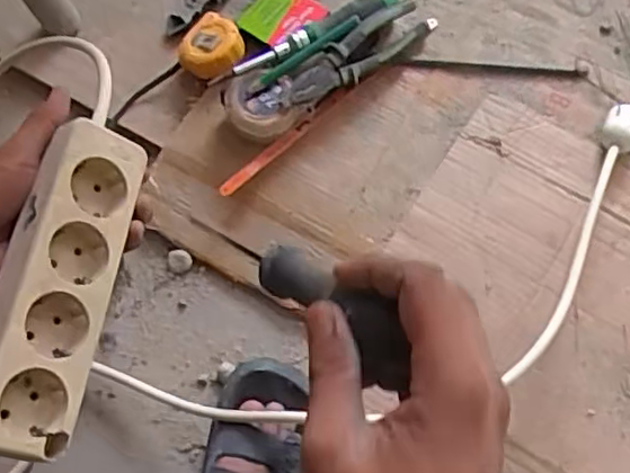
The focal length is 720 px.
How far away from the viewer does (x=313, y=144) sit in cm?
72.7

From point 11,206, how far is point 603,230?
1.725ft

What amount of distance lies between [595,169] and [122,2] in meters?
0.55

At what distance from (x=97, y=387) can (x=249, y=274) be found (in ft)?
0.58

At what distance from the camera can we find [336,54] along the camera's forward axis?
0.72m

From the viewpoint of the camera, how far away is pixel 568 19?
0.78m

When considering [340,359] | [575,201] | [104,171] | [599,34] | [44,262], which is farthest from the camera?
[599,34]

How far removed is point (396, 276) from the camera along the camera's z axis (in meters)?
0.28

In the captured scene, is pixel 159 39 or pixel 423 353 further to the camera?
pixel 159 39

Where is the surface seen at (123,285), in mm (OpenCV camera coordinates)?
(-192, 49, 719)

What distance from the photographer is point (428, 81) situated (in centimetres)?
75.3

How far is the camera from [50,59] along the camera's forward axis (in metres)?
0.76

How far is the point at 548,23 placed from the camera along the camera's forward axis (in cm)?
78.2

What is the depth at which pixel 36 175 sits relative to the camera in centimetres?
43.7

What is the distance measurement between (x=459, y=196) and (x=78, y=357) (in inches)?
16.26

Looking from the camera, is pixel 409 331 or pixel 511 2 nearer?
pixel 409 331

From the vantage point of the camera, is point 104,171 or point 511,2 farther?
point 511,2

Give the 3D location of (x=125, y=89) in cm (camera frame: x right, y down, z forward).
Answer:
(-21.1, -16.4, 79.1)

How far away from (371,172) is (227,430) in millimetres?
279

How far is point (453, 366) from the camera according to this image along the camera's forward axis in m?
0.26

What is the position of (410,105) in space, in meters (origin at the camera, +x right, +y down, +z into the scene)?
(0.100, -0.138, 0.744)

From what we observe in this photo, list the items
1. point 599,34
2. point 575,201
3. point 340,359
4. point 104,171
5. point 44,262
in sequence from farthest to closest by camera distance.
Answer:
point 599,34 > point 575,201 > point 104,171 > point 44,262 > point 340,359

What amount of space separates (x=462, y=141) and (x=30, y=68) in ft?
1.54
